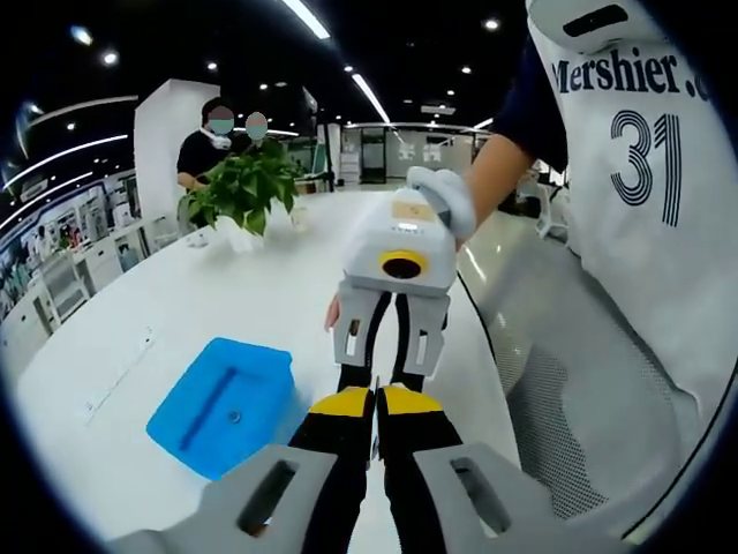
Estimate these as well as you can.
Please compute the straight-line distance between the spot at [353, 128] and the spot at [474, 149].
A) 1672 mm B) 3036 mm C) 5514 mm

B) 3036 mm

From the camera, how far is the spot at [449, 260]?
A) 287 mm B) 144 mm

B) 144 mm

Judge whether the spot at [475, 388] lies more than 400 mm away from the camera.
A) Yes B) No

B) No

